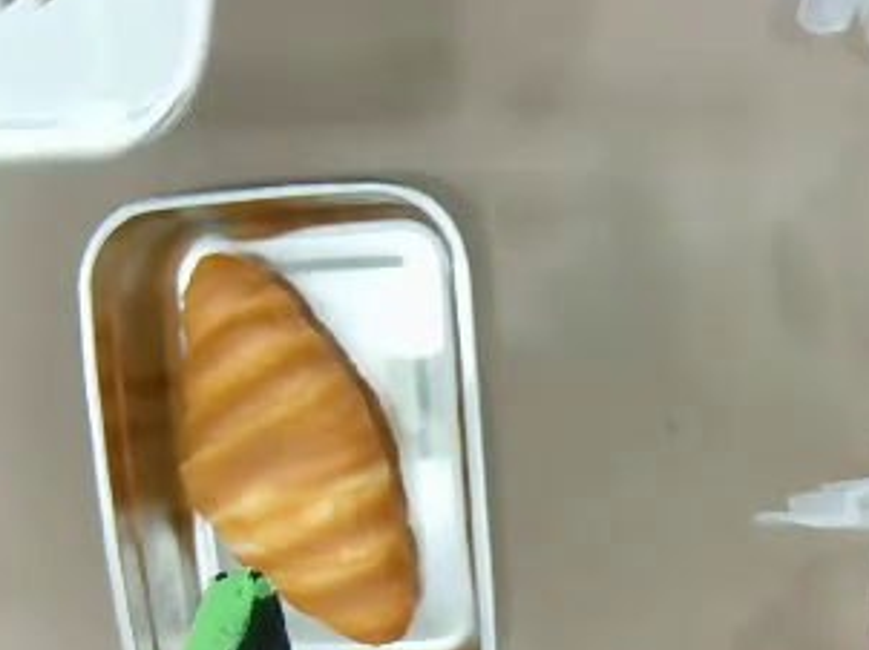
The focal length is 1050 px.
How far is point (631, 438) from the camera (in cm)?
36.9
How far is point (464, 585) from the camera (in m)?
0.37
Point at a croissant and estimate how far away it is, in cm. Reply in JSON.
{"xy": [286, 441], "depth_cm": 32.7}
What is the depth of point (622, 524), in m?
0.37
